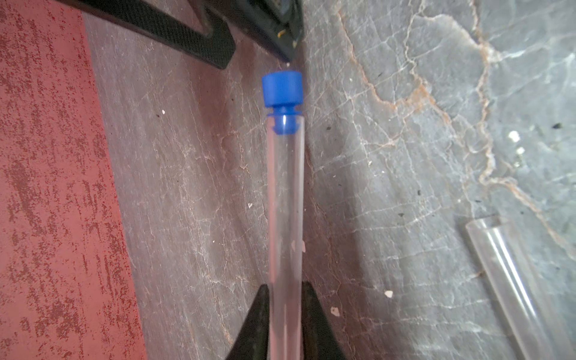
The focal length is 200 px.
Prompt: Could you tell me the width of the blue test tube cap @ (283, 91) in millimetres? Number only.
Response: 15

